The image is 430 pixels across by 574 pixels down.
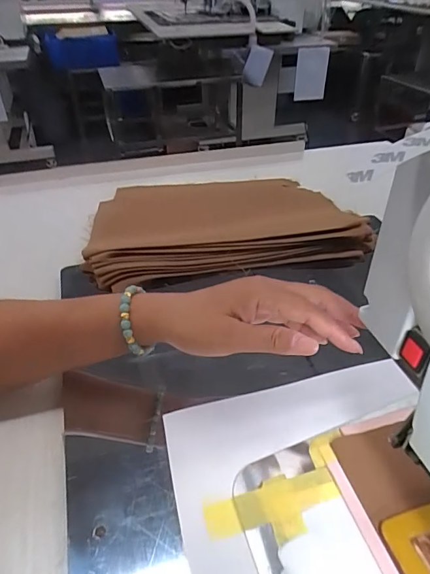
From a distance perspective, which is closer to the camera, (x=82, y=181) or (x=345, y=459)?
(x=345, y=459)

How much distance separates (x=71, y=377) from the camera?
0.41 m

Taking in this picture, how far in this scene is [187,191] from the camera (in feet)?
2.53

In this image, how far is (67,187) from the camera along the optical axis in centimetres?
75.2

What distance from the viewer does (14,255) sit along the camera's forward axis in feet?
2.66

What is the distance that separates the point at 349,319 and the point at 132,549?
0.23 meters

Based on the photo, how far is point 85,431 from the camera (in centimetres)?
42.2

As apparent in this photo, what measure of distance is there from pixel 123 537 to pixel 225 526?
0.233 feet

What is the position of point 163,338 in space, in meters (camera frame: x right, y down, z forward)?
(-0.040, 0.040, 0.323)

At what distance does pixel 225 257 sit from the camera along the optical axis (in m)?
0.53

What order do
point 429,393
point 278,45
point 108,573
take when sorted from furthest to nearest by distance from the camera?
1. point 278,45
2. point 108,573
3. point 429,393

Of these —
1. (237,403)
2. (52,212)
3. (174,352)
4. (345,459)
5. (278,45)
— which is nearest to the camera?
(345,459)

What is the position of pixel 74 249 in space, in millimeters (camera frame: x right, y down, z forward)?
(-272, -72, 807)

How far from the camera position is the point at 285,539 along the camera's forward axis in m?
0.28

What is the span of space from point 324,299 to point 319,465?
129mm

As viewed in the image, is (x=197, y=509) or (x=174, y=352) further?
(x=174, y=352)

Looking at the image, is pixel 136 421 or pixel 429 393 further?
pixel 136 421

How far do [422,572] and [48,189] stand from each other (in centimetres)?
73.7

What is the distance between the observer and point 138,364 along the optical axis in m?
0.42

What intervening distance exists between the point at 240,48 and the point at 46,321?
8.632 feet

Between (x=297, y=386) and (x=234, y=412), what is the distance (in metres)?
0.07

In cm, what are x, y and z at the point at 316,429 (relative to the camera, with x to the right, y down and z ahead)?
(8.6, 12.1, 35.3)

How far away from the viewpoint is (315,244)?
538 mm
